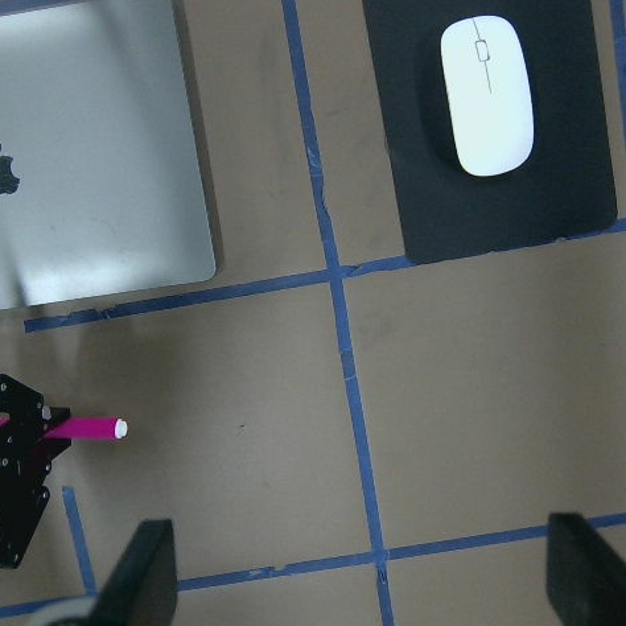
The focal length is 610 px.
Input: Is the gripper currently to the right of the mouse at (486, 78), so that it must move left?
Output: No
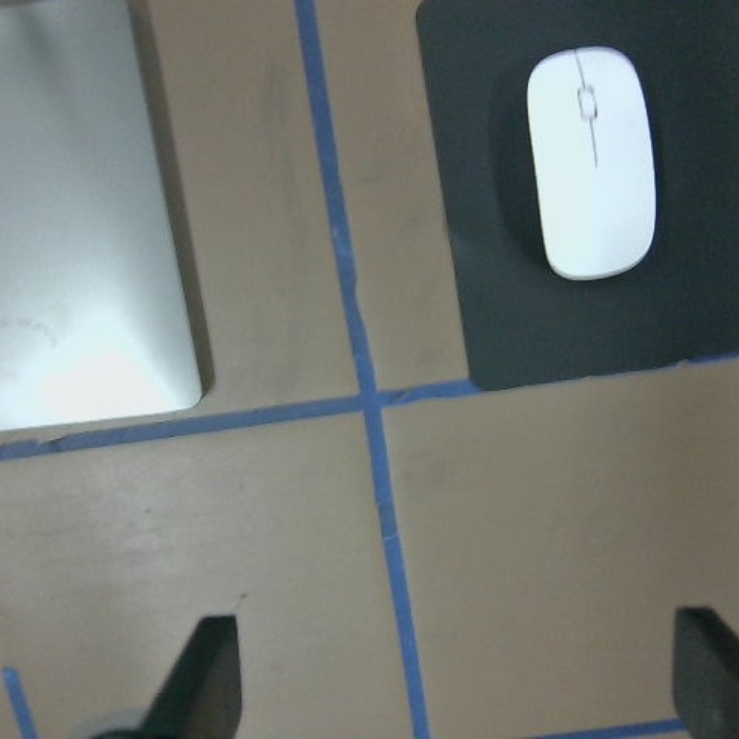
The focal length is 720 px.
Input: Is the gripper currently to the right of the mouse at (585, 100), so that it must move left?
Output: No
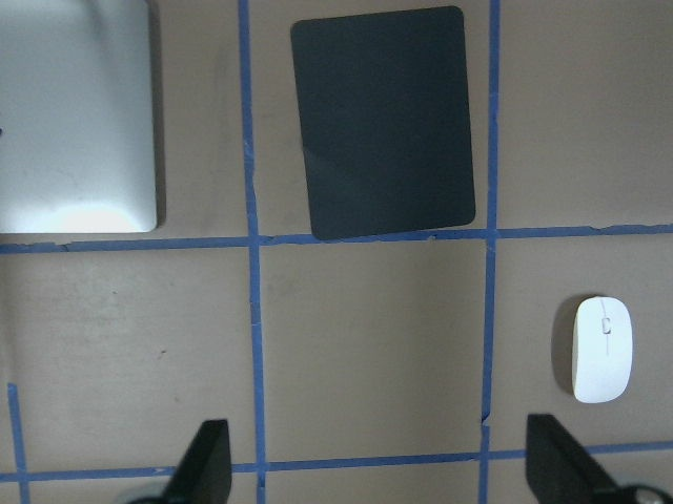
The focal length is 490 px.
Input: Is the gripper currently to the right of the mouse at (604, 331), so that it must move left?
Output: No
